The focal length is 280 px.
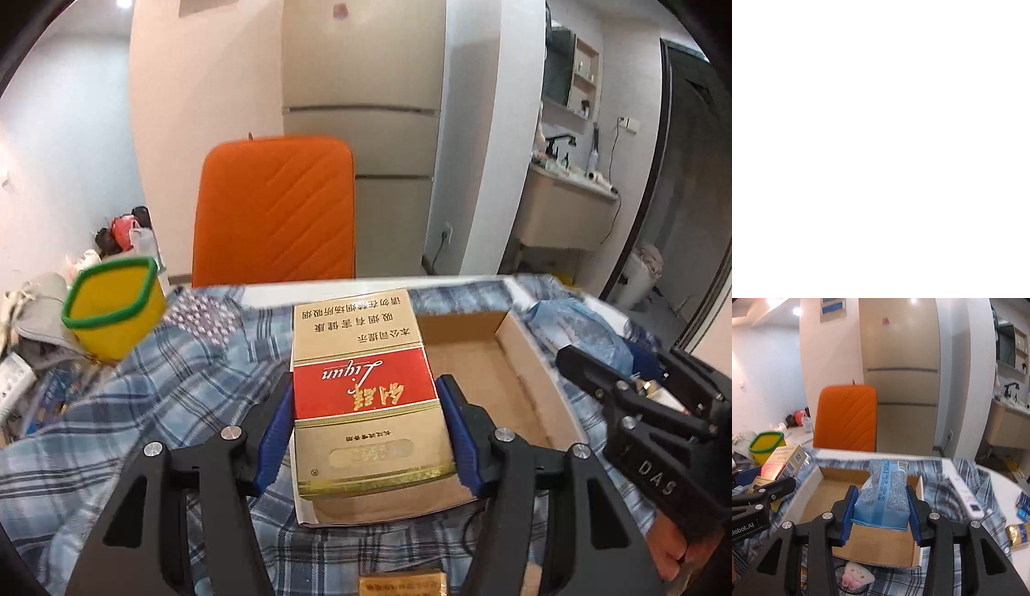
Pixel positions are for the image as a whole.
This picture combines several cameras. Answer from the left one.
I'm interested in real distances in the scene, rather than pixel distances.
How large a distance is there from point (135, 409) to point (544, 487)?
0.892ft

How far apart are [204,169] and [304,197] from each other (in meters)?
0.246

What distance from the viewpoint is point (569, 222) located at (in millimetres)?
1166

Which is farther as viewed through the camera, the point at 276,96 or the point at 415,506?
the point at 276,96

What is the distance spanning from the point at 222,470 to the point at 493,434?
78 millimetres

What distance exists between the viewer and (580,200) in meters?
1.071

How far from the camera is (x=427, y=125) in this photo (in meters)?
0.779

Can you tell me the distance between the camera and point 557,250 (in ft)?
5.911

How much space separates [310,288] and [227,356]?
0.153m

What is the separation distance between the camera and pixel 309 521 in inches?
5.36

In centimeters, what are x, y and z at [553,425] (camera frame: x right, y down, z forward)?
(18.4, 11.6, 21.1)

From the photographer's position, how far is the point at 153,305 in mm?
251

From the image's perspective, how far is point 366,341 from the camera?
11.7 cm

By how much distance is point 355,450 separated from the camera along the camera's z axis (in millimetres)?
88

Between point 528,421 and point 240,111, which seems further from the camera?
point 240,111

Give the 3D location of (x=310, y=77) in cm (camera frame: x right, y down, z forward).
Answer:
(-16.2, -68.5, 62.8)

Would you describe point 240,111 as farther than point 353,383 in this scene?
Yes

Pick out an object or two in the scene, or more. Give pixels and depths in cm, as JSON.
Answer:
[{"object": "carton", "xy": [366, 403], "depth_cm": 9.9}]
